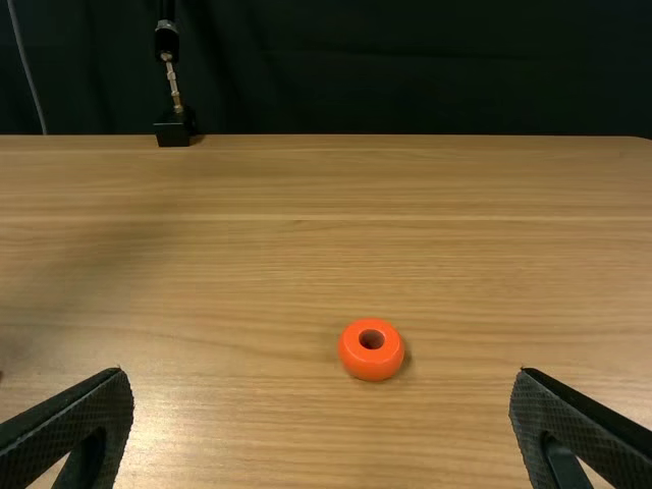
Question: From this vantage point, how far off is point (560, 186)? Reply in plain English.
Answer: Close to 46.3 cm.

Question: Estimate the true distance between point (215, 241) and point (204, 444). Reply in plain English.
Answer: 20.0 cm

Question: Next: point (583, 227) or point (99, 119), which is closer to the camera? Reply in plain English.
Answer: Should be point (583, 227).

